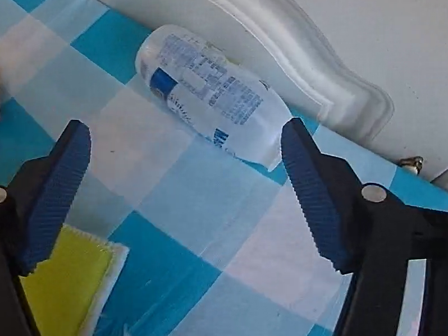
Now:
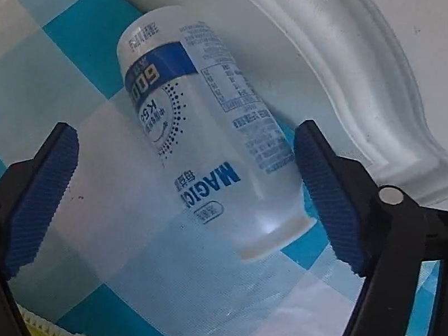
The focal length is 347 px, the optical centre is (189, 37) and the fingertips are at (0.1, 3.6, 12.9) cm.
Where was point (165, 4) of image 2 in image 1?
[163, 22]
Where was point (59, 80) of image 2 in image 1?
[87, 77]
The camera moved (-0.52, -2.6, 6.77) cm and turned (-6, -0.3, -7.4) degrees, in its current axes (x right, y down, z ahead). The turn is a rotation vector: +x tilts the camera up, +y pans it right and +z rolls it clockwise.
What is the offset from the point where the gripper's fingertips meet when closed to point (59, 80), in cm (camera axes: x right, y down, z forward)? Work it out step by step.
In image 1: (87, 77)
Lens distortion: small
Corrected for the turn = (87, 77) rotated by (6, 0.3, 7.4) degrees = (87, 27)
Disparity in y = 27 - 80 = -53 px
Pixels from centre = 27 - 37 = -10 px
Depth = (focal length * move down - pixels from centre * move ahead) / disparity = (347 * (-2.6) - (-10) * 6.77) / (-53) = (-902.2 - (-67.7)) / (-53) = -834.5 / (-53) = 15.7 cm
Right of the camera ~ -6.2 cm
Down from the camera ~ 2.0 cm
From the fingertips = (right, down, depth) - fingertips = (-6.2, 2.0, 15.7) - (0.1, 3.6, 12.9) = (-6.3, -1.6, 2.8) cm
Between the fingers? no
